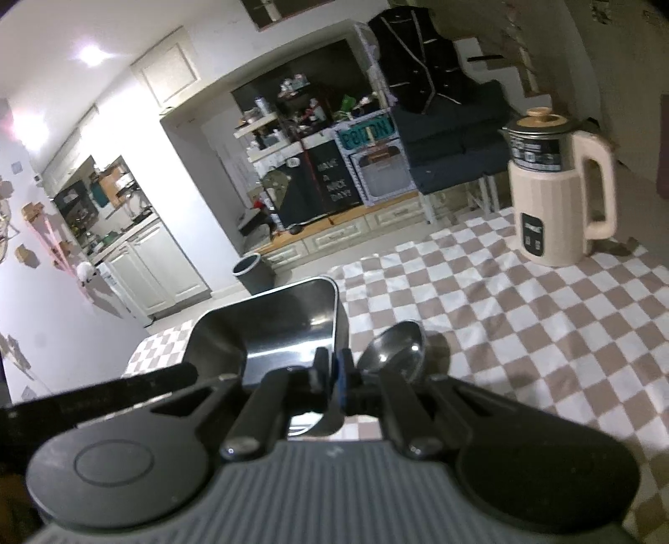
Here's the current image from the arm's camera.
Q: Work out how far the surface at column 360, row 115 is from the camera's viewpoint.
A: Estimated at 178.6 cm.
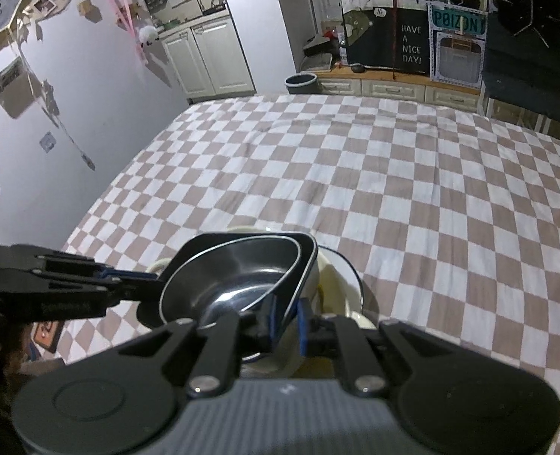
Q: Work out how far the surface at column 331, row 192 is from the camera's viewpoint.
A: Estimated at 37.2 cm.
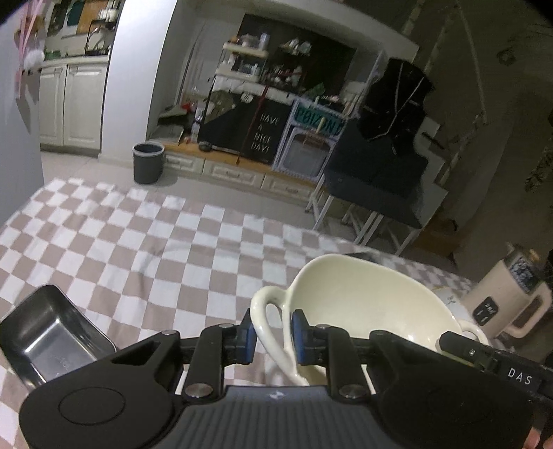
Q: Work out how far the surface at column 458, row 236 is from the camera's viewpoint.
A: Estimated at 247.6 cm.
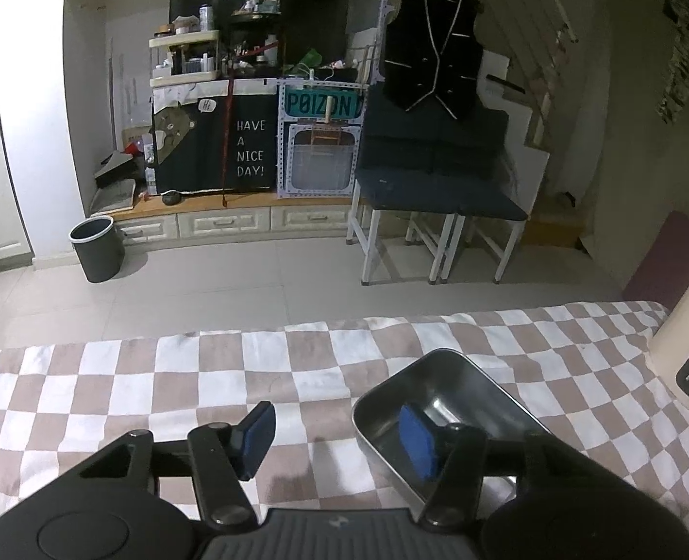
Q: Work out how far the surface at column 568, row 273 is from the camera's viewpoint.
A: Estimated at 207.9 cm.
